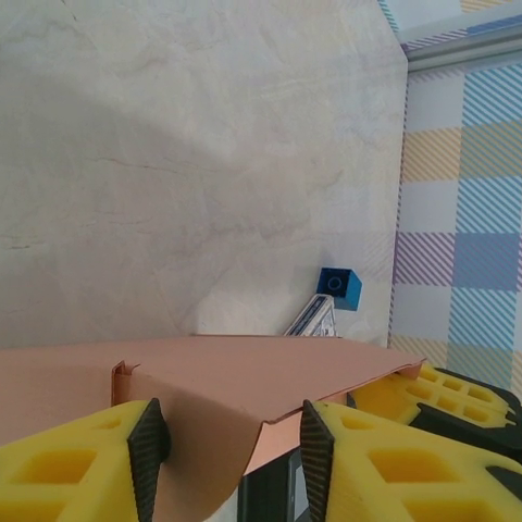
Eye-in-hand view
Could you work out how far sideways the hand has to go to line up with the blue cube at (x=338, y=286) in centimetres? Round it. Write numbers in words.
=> Right: eleven centimetres
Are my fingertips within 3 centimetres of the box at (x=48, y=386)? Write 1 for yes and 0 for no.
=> 0
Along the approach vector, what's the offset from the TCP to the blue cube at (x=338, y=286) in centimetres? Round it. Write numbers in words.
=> Thirty-one centimetres
